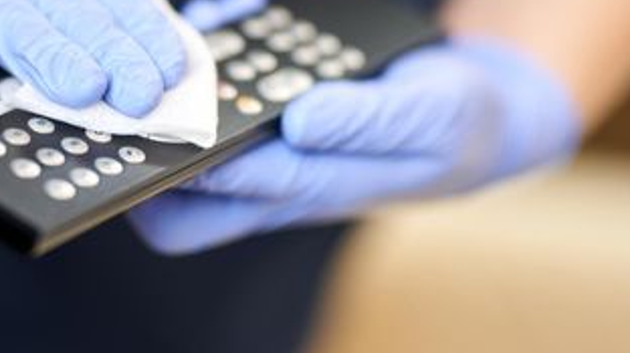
Operator: depth from camera for the white cleaning wipe
In millimeters, please. Tell me briefly.
Robot: I'd estimate 607 millimetres.
Operator: How distant is the blue latex glove at (374, 142) from the black remote control at (128, 172)? In millimeters, please. Tell me briefly.
Robot: 124 millimetres or so.
